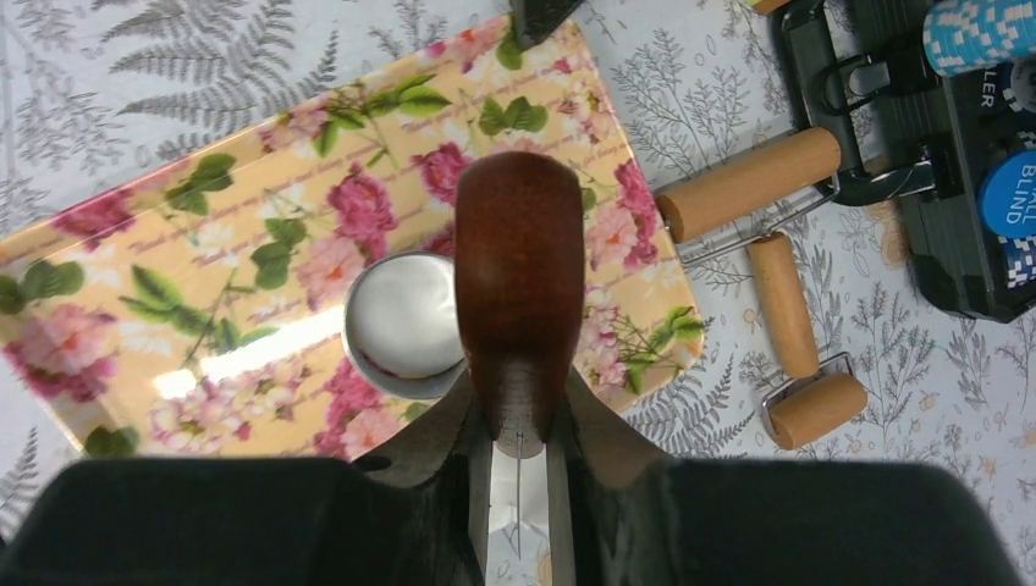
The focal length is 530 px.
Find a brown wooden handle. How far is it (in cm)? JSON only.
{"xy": [518, 270], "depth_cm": 6.2}
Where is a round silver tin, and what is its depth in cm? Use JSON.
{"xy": [396, 385], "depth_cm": 25.2}
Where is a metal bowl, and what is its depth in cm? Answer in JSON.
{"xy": [408, 307], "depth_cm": 26.2}
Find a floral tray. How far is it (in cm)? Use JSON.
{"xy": [244, 233], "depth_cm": 24.8}
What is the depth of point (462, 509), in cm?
6.6
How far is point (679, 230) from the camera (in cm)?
28.3
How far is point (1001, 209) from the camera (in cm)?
29.7
